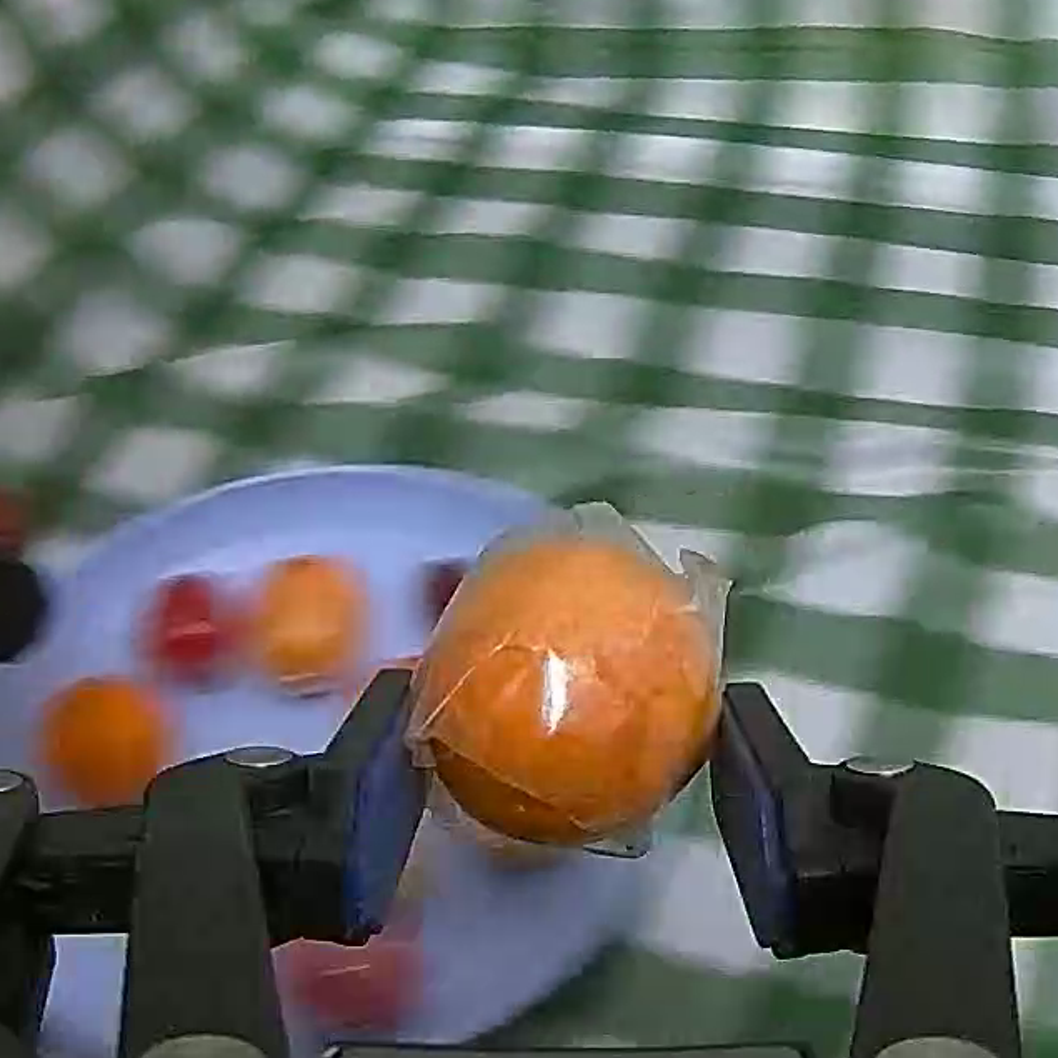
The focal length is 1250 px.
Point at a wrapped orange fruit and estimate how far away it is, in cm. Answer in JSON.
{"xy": [573, 708], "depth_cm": 12.6}
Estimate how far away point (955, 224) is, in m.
0.50
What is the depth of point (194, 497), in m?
0.38
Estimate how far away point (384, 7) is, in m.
0.66
